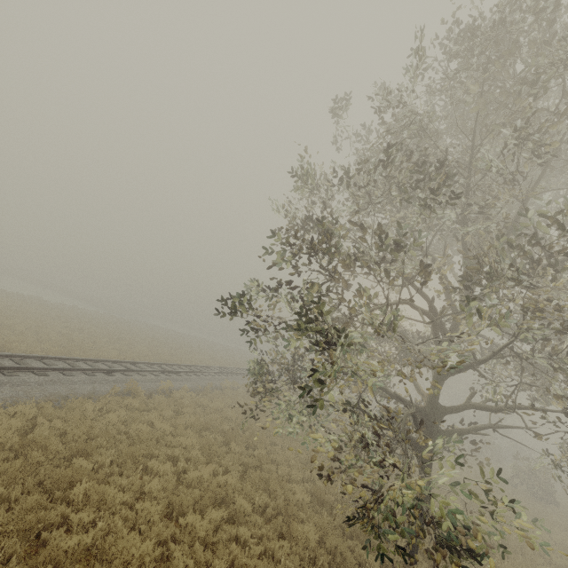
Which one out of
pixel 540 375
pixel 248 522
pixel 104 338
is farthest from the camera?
pixel 104 338

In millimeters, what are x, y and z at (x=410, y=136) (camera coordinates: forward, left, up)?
(9336, -4157, 4858)

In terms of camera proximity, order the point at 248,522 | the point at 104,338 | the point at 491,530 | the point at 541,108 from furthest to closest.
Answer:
the point at 104,338, the point at 491,530, the point at 248,522, the point at 541,108

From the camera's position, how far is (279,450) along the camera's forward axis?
13172 mm

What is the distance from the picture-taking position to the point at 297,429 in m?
8.95

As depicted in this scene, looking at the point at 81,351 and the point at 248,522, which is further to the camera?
the point at 81,351

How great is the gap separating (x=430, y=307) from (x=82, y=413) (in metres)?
12.6

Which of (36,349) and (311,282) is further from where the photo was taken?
(36,349)

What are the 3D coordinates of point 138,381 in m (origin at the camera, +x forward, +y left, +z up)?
(15.36, 7.85, -5.26)

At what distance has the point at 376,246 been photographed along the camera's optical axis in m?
6.87

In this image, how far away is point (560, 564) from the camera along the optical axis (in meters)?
11.7

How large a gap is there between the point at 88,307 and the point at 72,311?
18578mm

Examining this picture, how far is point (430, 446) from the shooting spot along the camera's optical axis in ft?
19.1

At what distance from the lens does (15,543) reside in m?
5.06

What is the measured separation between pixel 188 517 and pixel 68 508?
261cm

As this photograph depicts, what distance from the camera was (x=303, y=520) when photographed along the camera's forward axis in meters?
8.70

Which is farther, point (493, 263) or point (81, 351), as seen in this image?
point (81, 351)

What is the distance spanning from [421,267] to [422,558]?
8722 mm

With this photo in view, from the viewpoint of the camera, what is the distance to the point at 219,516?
698cm

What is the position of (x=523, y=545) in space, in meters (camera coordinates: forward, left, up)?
(12.00, -10.11, -11.04)

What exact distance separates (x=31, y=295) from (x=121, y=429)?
3385 centimetres

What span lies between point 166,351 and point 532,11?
30.4 m

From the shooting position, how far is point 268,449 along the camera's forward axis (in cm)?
1302
